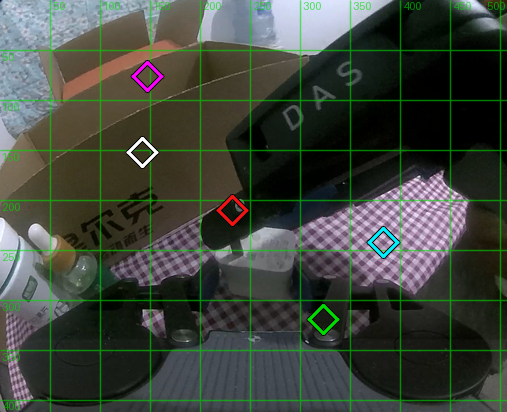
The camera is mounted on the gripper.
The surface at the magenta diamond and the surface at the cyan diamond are 351 mm apart.
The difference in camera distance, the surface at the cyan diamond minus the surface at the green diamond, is 104 mm.
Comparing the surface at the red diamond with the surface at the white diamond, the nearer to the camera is the surface at the red diamond.
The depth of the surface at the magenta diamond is 283 mm.
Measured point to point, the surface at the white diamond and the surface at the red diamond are 94 mm apart.
